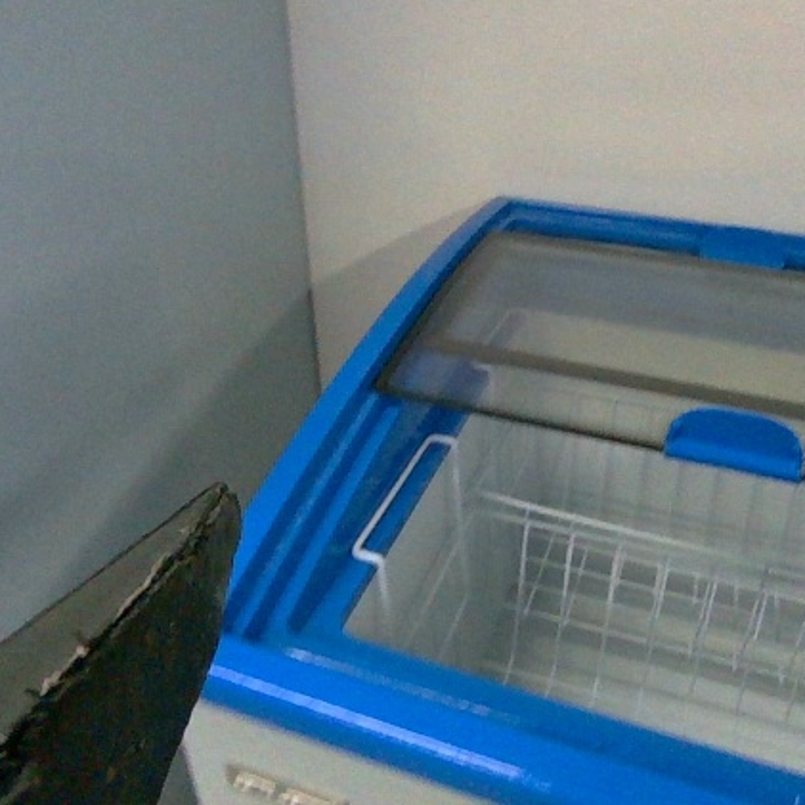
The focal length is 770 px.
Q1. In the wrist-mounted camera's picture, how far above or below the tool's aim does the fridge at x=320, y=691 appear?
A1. Down: 25.1 cm.

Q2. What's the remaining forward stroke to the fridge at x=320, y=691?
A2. 15.7 cm.

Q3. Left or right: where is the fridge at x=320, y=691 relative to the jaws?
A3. Left.

